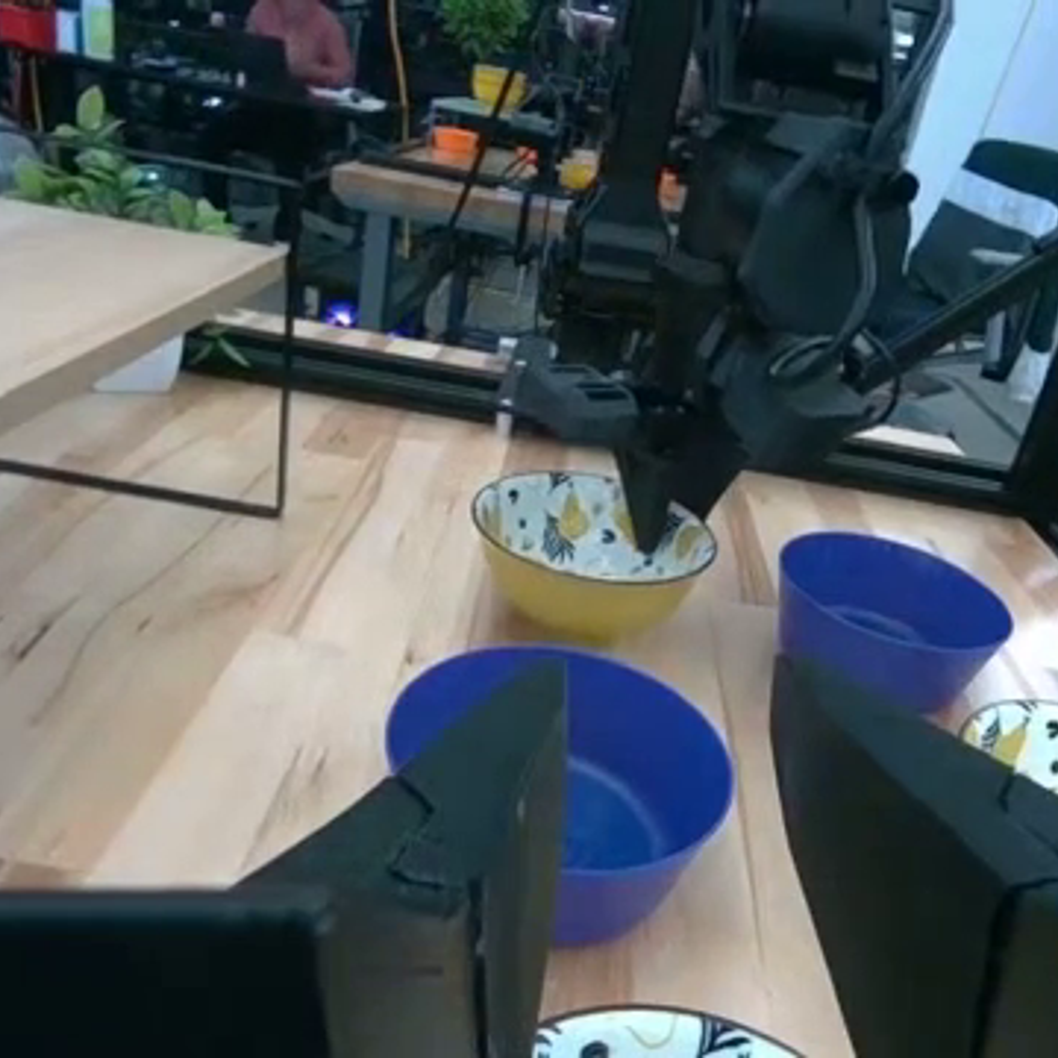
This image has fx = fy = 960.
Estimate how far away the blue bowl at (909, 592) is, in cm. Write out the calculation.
Actual size ~ 12.1 cm
Edges: (783, 570), (987, 663)
Size in the image = sqrt((987 - 783)**2 + (663 - 570)**2) = 224 px
Distance = focal length * actual size / size in the image = 960 * 12.1 / 224 = 51.9 cm
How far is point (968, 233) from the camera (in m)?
3.440
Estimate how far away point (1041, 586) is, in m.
0.661
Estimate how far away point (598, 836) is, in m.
0.361
